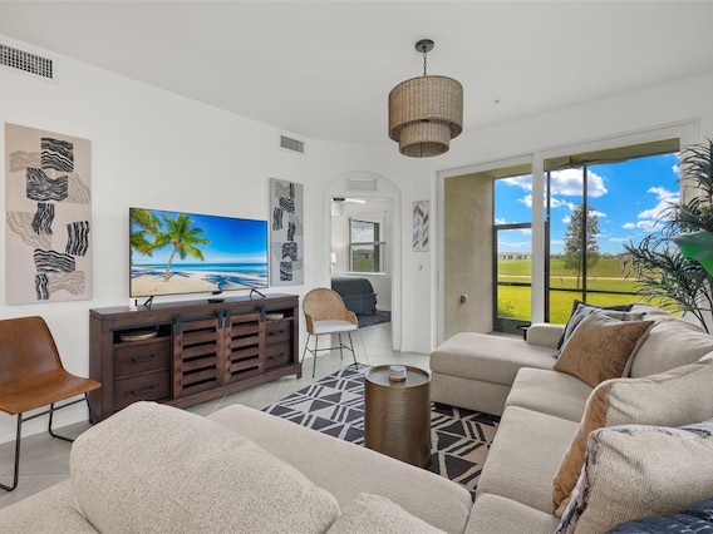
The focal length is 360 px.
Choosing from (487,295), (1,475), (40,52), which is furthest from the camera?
(487,295)

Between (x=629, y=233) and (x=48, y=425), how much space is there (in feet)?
17.0

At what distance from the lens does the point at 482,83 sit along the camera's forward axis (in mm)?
3160

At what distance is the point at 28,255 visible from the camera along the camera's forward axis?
8.36 ft

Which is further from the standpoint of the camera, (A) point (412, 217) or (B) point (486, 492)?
(A) point (412, 217)

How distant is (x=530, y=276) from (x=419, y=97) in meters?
2.75

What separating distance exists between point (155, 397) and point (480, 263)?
3.73m

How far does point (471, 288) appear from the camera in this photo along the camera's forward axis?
4620 millimetres

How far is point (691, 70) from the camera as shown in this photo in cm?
294

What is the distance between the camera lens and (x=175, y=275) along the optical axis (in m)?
3.16

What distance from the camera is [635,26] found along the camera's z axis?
2384 millimetres

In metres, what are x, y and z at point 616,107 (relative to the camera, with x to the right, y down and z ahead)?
(2.49, -1.53, 3.39)

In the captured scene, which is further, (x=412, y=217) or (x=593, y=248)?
(x=412, y=217)

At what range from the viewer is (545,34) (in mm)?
2462

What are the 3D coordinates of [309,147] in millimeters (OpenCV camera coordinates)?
(-593, -1518, 4530)

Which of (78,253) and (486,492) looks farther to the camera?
(78,253)

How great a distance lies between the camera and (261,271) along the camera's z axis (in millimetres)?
3857

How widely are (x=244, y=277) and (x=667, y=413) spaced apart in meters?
3.40

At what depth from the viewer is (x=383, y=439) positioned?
1.98 metres

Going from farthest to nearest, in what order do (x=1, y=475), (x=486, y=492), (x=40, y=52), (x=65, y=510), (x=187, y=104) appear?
1. (x=187, y=104)
2. (x=40, y=52)
3. (x=1, y=475)
4. (x=486, y=492)
5. (x=65, y=510)

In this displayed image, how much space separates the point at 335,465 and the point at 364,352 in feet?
11.4

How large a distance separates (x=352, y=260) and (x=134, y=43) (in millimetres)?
6191

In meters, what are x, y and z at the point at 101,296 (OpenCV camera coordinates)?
(-2.06, 0.24, 2.91)
